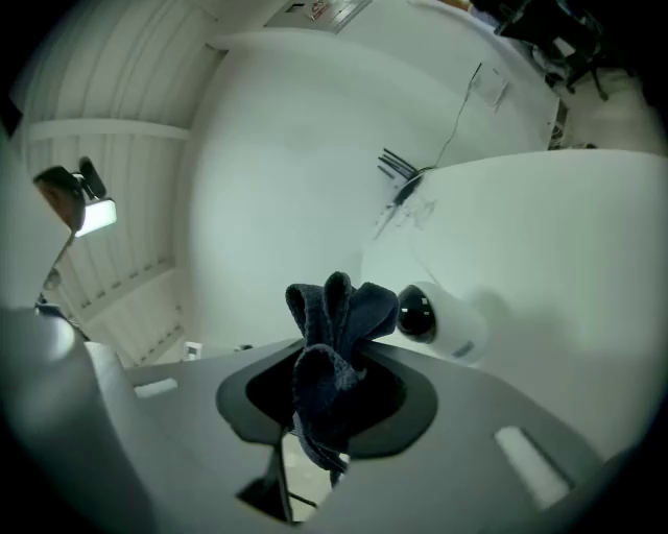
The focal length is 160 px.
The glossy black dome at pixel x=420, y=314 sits 14 cm from the camera.
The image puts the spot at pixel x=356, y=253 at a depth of 116 cm.
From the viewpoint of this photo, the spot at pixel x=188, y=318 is 208 cm away.
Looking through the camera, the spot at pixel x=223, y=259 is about 144 cm away.
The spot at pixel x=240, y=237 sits 130 cm from the camera.
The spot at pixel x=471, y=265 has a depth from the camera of 20 cm.
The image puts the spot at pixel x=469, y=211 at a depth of 25 cm.
